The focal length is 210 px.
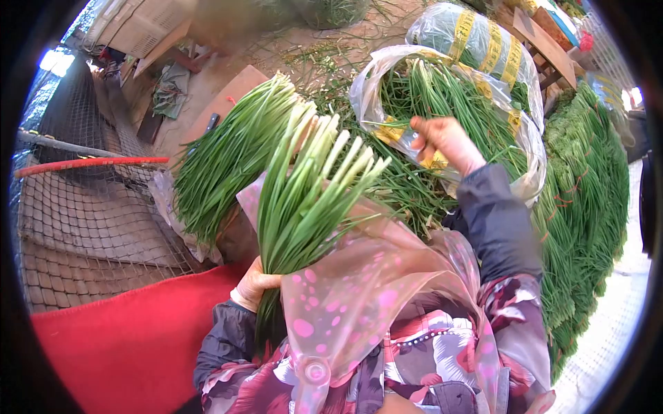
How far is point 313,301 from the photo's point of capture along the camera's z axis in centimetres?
24.6

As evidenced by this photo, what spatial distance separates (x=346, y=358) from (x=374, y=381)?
0.127ft

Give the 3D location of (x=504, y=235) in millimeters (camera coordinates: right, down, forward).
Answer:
(241, 42, 227)

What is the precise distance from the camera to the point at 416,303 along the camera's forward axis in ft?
0.675

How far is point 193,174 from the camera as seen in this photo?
19.85 inches

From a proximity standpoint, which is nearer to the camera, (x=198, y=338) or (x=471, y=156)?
(x=471, y=156)

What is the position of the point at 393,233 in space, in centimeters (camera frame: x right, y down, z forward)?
(12.6, 5.7, 43.5)

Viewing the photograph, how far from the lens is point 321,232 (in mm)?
297

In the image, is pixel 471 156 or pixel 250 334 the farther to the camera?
pixel 250 334

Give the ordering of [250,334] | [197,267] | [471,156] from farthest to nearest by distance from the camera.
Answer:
[197,267] > [250,334] > [471,156]

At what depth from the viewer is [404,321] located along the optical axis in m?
0.189

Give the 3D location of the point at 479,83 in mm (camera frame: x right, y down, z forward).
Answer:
(461, -387, 469)

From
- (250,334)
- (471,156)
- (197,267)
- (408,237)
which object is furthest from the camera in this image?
(197,267)

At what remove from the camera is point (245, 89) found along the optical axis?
1.804ft

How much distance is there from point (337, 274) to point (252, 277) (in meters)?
0.134

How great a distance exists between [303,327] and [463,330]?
0.166 meters

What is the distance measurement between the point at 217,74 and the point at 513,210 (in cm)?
137.0

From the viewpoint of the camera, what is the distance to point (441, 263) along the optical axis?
347mm

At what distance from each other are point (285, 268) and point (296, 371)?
174mm

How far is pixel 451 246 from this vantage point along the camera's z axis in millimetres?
401

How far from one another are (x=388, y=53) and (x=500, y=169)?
1.498 ft

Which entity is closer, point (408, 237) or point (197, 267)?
point (408, 237)

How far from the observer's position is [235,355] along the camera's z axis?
25.5 centimetres
